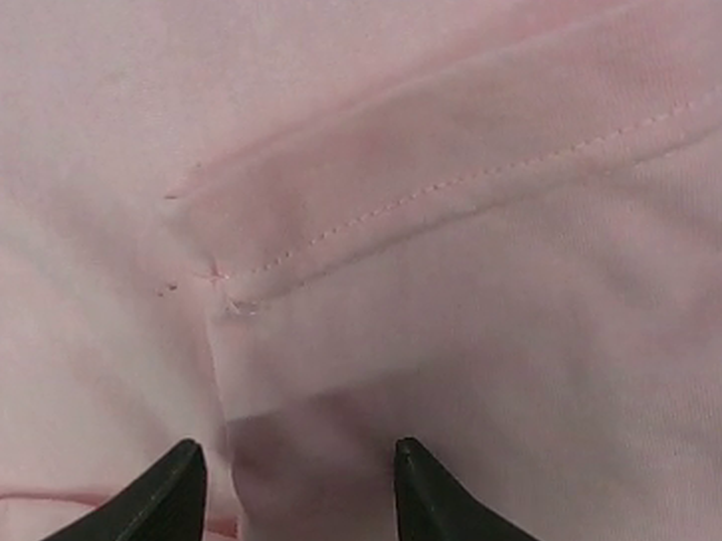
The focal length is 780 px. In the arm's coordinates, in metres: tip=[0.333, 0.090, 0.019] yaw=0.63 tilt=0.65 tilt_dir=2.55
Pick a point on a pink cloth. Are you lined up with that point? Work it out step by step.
Pink cloth: at (575, 201)
Spot straight below the gripper: (300, 453)
Gap right in the image ≈ 0.048 m
Gap up in the image ≈ 0.048 m
Image right, in the arm's axes = (cos(yaw), sin(yaw)) = (cos(0.63), sin(0.63)) = (0.808, 0.589)
Image up, in the arm's axes = (-sin(yaw), cos(yaw)) = (-0.589, 0.808)
Move = gap right · image right + gap up · image up = 0.048 · (0.808, 0.589) + 0.048 · (-0.589, 0.808) = (0.011, 0.067) m
New position = tip + move = (0.333, 0.090) + (0.011, 0.067) = (0.344, 0.157) m
Distance to move = √(0.011² + 0.067²) = 0.068 m
Lined up (within 0.02 m)? 0.068 ≥ 0.02, so no
